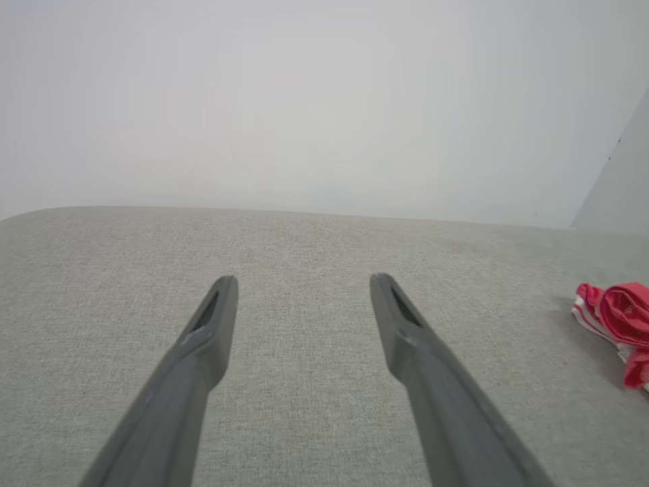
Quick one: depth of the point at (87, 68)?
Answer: about 17.6 inches
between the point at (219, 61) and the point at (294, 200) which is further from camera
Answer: the point at (294, 200)
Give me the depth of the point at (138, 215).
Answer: about 15.9 inches
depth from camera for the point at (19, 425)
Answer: about 7.1 inches
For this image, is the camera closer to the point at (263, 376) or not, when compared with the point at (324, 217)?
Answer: yes
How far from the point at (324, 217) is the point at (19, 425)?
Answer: about 13.6 inches
